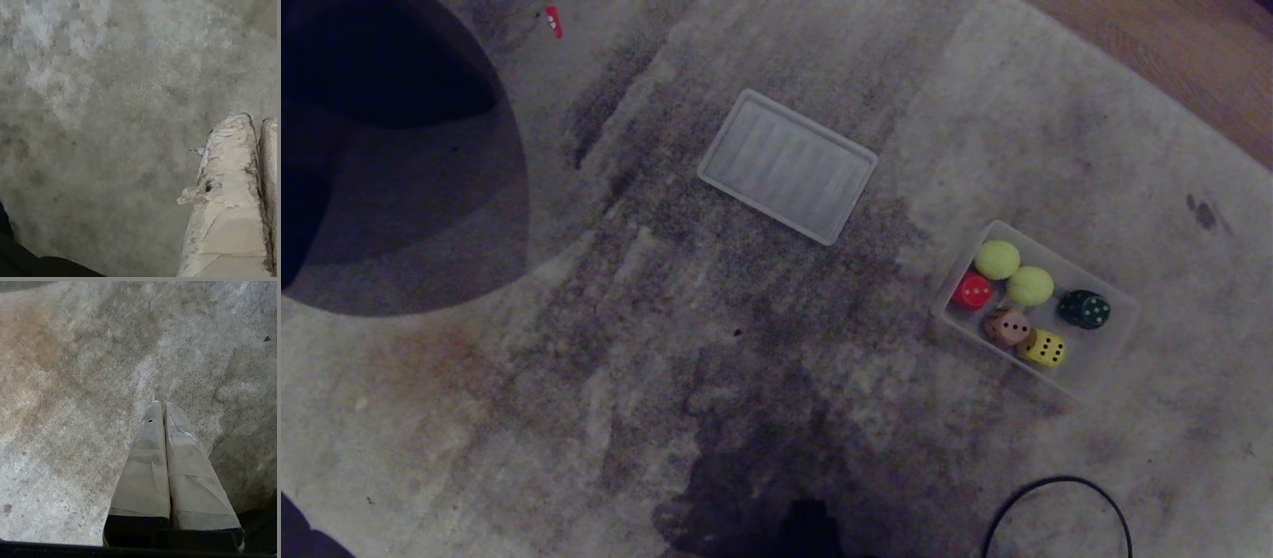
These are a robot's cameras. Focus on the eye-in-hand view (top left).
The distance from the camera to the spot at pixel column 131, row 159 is 55.1 cm.
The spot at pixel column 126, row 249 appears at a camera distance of 57.2 cm.
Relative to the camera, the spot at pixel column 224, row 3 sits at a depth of 49.7 cm.
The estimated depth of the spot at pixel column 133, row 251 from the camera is 57.1 cm.
